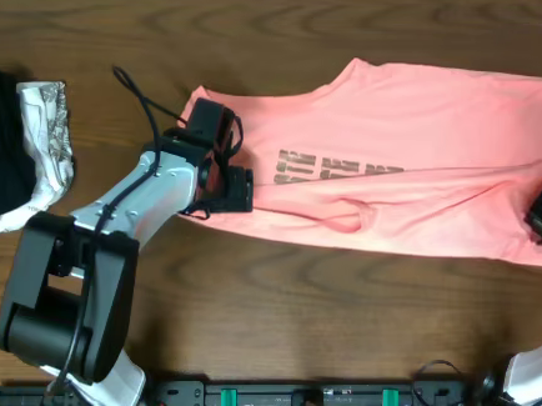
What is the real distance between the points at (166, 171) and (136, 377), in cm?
25.5
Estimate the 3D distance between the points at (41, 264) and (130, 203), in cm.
9.9
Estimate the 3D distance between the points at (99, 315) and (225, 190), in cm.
37.5
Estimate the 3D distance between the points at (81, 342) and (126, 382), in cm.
21.3
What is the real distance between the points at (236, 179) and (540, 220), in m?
0.44
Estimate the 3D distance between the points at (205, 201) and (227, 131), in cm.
10.4
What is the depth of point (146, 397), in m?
0.70
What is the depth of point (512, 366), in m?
0.68
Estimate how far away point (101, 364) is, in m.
0.47
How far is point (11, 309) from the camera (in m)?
0.47
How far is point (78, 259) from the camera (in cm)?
49.8
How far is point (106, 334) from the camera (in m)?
0.46
